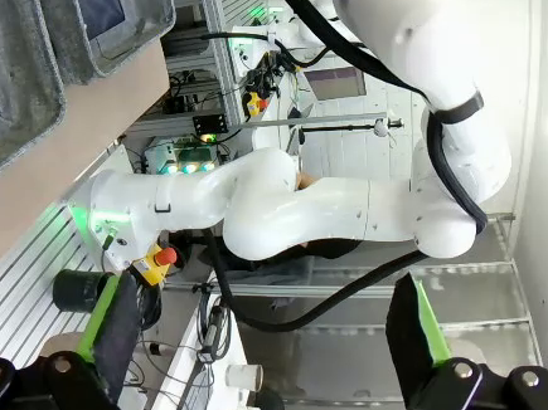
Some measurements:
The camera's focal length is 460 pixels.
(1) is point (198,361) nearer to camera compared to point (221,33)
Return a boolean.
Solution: True
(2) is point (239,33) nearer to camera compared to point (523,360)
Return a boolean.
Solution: True
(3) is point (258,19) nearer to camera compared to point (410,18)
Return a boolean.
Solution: False
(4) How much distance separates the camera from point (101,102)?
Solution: Depth: 0.67m.
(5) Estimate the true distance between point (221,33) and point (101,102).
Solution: approx 1.16m
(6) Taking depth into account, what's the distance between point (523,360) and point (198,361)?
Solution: 2.62m
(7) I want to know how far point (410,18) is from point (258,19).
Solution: They're about 2.14m apart.
